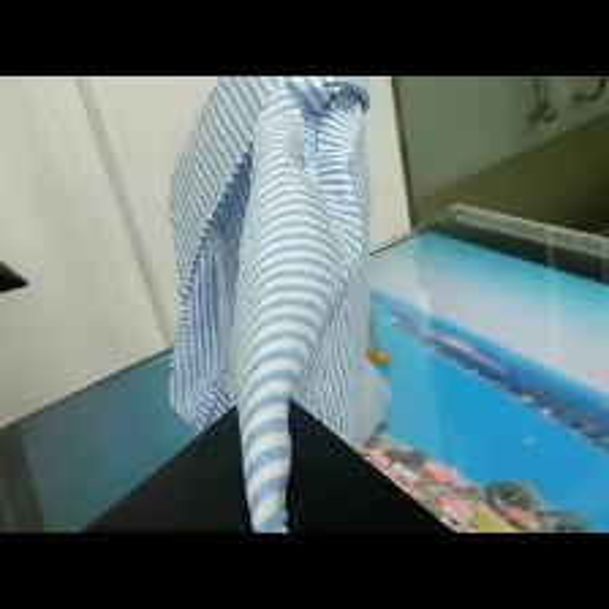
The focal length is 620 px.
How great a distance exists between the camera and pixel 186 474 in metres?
0.121

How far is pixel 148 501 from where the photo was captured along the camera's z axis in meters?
0.115

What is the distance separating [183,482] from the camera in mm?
118
